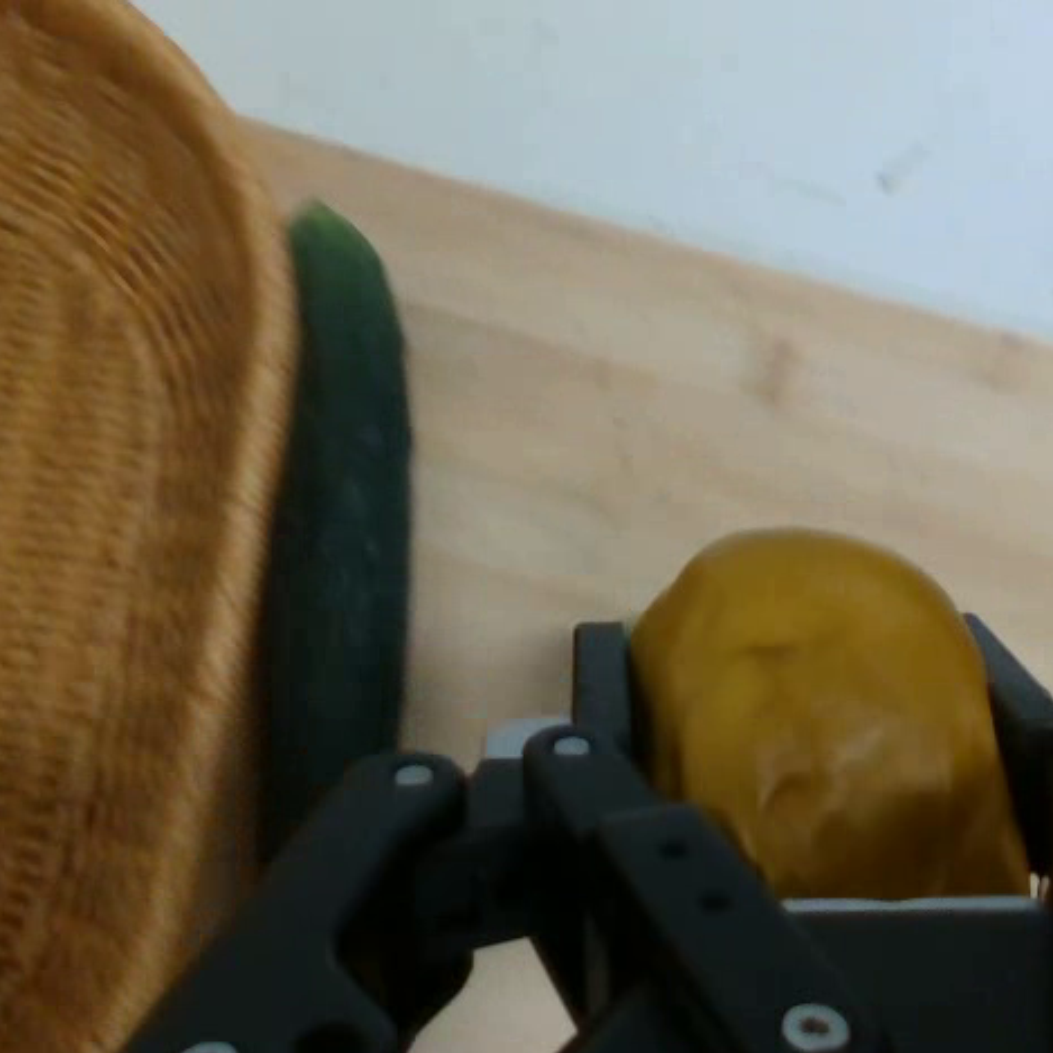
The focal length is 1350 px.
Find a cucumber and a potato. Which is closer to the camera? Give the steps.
Cucumber: pixel (337, 584), depth ≈ 33.3 cm
Potato: pixel (818, 710), depth ≈ 15.4 cm
Comparison: 15.4 < 33.3
Closer to the camera: potato
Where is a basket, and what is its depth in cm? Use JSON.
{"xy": [21, 542], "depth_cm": 36.2}
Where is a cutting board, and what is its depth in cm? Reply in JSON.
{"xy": [742, 425], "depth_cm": 38.5}
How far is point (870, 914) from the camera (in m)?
0.117
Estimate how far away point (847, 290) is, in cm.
40.0
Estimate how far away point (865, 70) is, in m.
0.421
